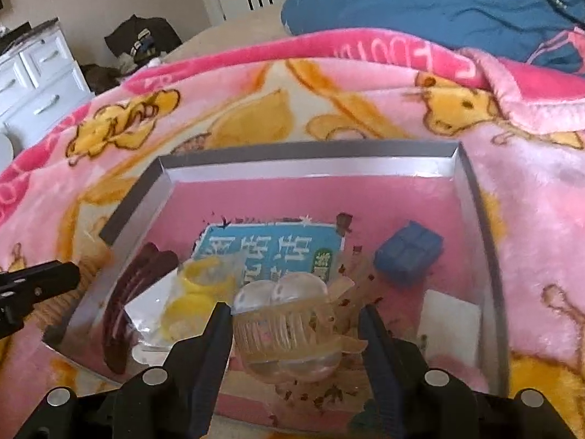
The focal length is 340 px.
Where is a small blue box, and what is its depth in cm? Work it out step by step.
Position in the image: (409, 253)
Opposite edges: (390, 237), (428, 269)
Apparent span = √((428 - 390)² + (269 - 237)²) = 50 px
Physical span ≈ 3.2 cm
Distance from the camera = focal length × physical span / apparent span = 340 × 3.2 / 50 = 21.8 cm
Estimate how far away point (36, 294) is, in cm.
15.0
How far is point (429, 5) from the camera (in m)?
0.368
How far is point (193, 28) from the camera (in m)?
2.619
